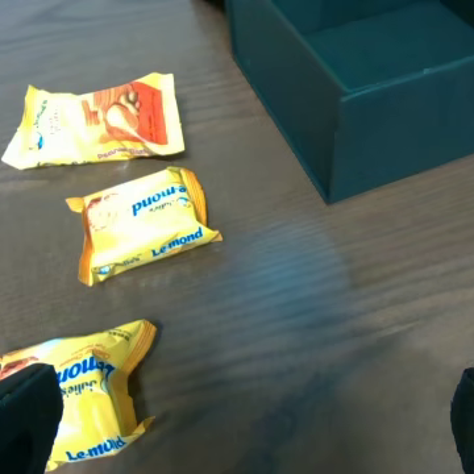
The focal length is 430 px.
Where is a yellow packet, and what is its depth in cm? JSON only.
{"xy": [113, 124], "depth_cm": 28.0}
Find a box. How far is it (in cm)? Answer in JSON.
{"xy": [400, 83], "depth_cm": 20.3}
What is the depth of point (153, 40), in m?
0.393
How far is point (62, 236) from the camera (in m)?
0.264
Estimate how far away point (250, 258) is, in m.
0.244
